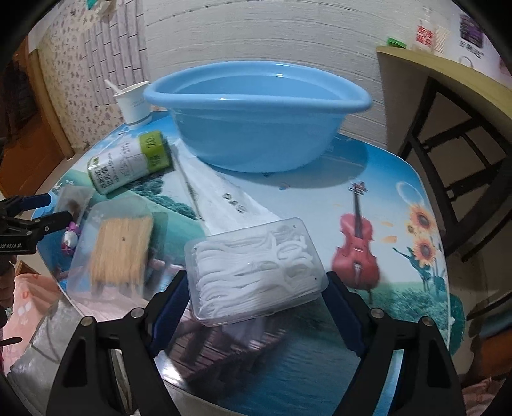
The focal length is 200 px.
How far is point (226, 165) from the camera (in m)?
0.185
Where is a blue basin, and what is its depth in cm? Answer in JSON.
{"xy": [256, 118], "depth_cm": 12.5}
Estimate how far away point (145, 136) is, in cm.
17.3
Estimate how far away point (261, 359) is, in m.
0.100
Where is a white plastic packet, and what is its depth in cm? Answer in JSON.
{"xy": [221, 198], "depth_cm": 15.6}
